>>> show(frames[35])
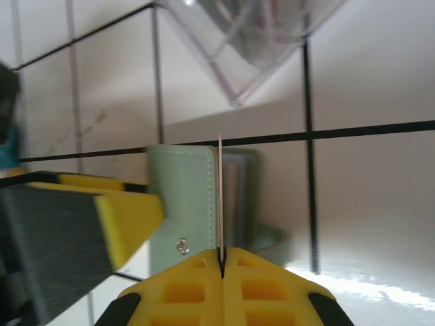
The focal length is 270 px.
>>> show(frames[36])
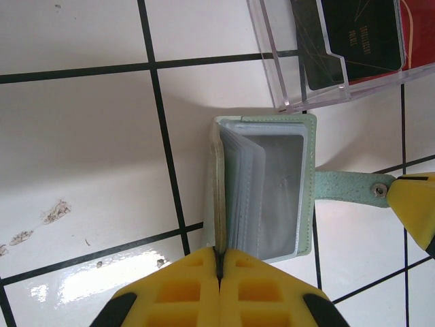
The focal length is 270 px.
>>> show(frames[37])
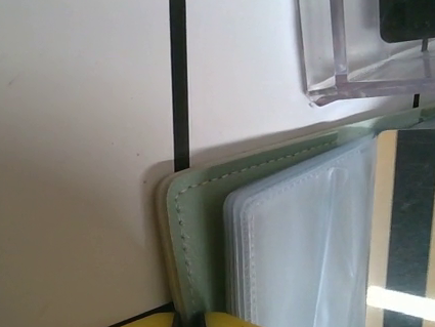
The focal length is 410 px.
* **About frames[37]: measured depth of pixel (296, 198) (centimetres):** 10
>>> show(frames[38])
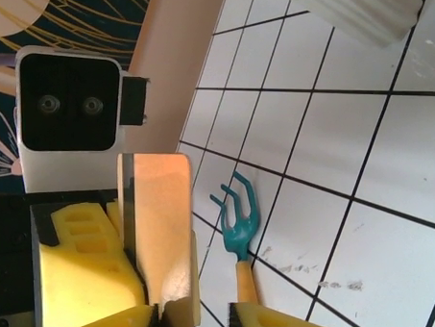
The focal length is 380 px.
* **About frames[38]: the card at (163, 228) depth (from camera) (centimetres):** 9
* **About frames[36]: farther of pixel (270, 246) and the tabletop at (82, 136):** pixel (270, 246)
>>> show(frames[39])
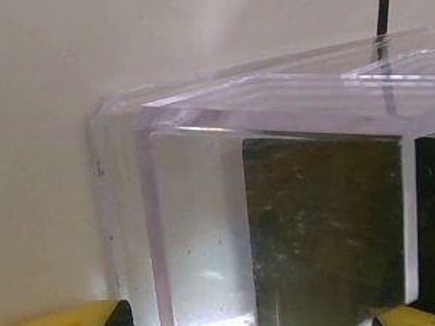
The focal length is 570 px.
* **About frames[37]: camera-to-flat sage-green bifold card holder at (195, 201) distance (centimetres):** 9
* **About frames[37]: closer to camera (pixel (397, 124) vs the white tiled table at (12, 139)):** white tiled table at (12, 139)
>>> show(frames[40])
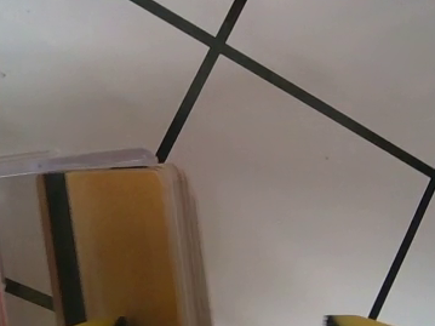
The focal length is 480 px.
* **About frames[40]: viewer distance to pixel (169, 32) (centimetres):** 16
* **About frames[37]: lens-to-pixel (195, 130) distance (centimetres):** 9
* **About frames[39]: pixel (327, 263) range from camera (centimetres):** 10
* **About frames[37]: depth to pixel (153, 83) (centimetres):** 8
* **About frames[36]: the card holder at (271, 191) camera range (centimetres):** 18
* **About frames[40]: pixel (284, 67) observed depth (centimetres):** 17
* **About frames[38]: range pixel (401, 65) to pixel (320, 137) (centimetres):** 10
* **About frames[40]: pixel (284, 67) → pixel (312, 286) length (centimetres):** 8
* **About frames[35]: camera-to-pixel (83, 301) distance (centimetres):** 25
